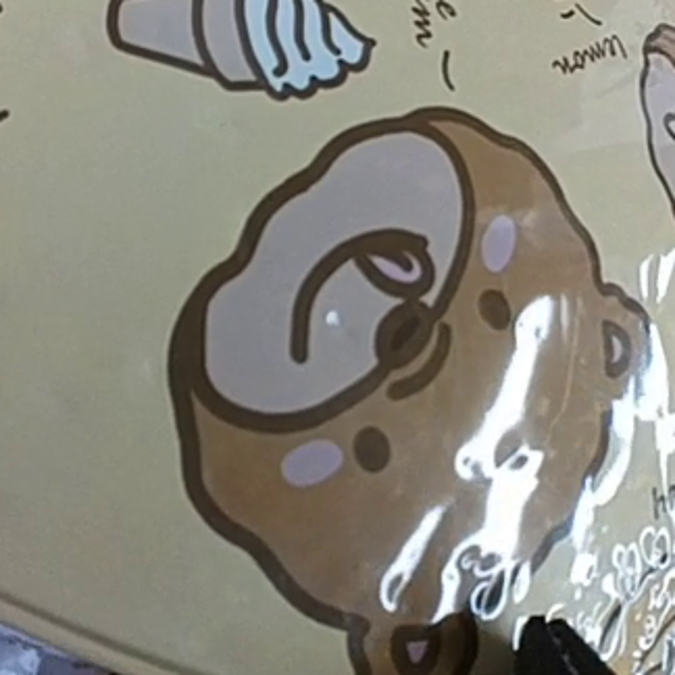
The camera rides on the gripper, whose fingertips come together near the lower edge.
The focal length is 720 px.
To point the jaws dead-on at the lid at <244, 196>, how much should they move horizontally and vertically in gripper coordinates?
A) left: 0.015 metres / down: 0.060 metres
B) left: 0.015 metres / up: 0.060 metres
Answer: B
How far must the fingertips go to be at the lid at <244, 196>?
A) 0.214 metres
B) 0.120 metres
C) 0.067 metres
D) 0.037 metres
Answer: C
